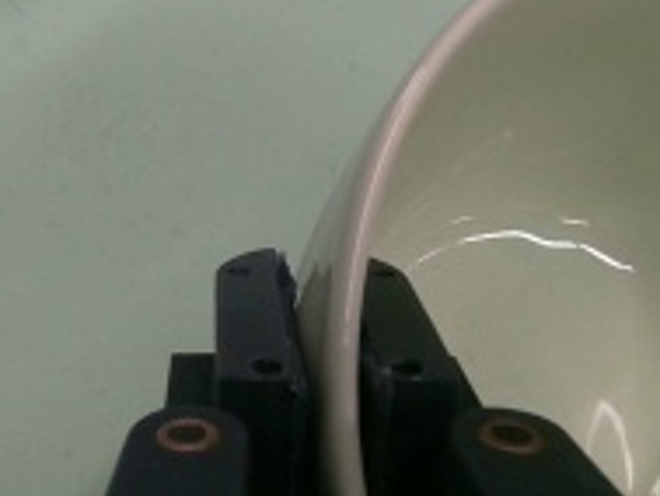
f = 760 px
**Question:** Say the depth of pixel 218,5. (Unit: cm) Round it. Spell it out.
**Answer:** Seventeen centimetres

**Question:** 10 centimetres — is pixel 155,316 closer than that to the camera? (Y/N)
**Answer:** N

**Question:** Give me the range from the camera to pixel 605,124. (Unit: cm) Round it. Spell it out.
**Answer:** Eleven centimetres

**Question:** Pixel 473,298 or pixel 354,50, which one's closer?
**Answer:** Pixel 473,298

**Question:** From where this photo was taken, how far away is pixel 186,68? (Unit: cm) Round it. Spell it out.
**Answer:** Sixteen centimetres

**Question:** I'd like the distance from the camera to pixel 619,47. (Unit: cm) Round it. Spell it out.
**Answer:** Ten centimetres

